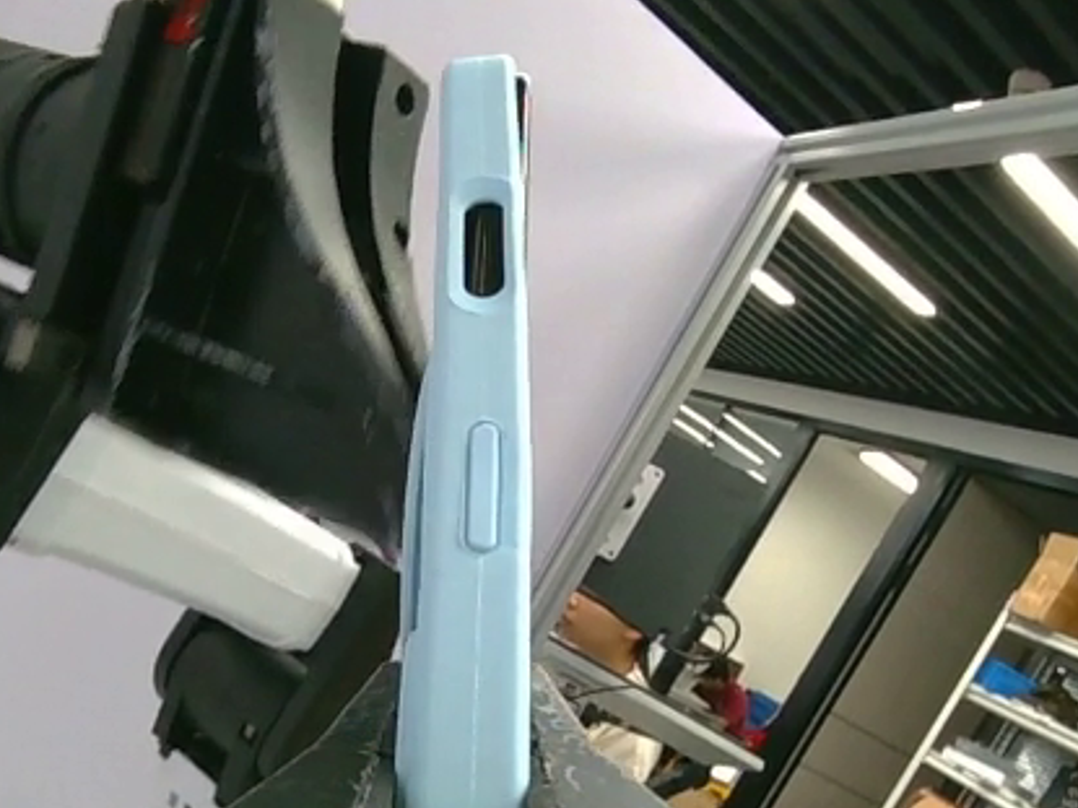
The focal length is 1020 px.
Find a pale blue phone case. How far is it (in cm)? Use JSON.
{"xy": [461, 718], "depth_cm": 10.0}
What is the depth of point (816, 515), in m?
5.130
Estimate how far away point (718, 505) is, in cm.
104.6
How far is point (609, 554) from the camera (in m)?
1.046
